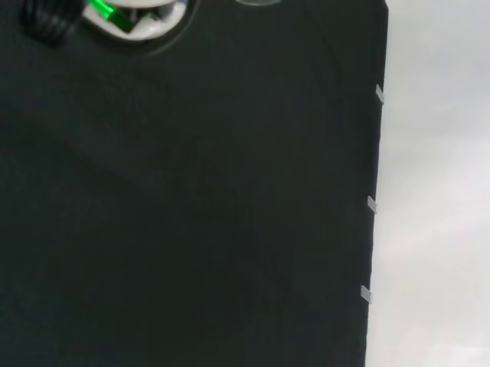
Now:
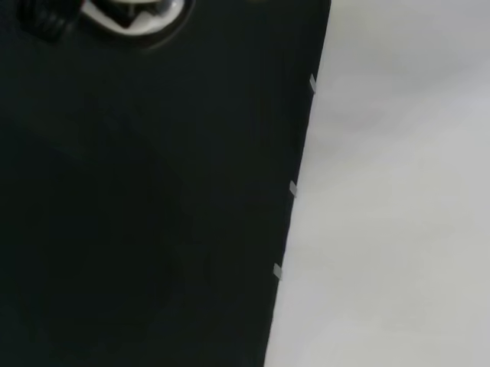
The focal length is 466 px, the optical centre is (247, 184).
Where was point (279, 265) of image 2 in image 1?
[366, 287]
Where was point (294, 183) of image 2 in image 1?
[372, 198]
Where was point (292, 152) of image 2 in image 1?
[365, 166]
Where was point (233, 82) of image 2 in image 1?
[294, 99]
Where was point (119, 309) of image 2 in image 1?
[200, 338]
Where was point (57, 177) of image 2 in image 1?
[125, 205]
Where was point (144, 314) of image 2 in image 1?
[226, 343]
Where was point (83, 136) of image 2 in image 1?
[147, 163]
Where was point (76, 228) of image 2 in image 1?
[149, 255]
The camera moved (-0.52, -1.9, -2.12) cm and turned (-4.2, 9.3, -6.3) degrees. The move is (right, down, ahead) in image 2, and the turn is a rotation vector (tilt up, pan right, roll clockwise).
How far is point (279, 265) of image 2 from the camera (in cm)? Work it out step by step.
In image 1: (366, 287)
Lens distortion: small
With the camera's turn undone = (366, 287) rotated by (4.2, -9.3, 6.3) degrees = (277, 257)
Disparity in y = 257 - 265 = -8 px, too small to triangulate
Estimated depth ≈ 86.3 cm
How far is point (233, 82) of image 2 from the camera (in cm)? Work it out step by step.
In image 1: (294, 99)
Lens distortion: small
With the camera's turn undone = (294, 99) rotated by (4.2, -9.3, 6.3) degrees = (229, 65)
Disparity in y = 65 - 82 = -17 px
Pixels from centre = 65 - 184 = -119 px
Depth = (focal length · move down - pixels from centre · move ahead) / disparity = (466 · (-1.9) - (-119) · (-2.12)) / (-17) = (-885.4 - 252.28) / (-17) = -1137.68 / (-17) = 66.9 cm
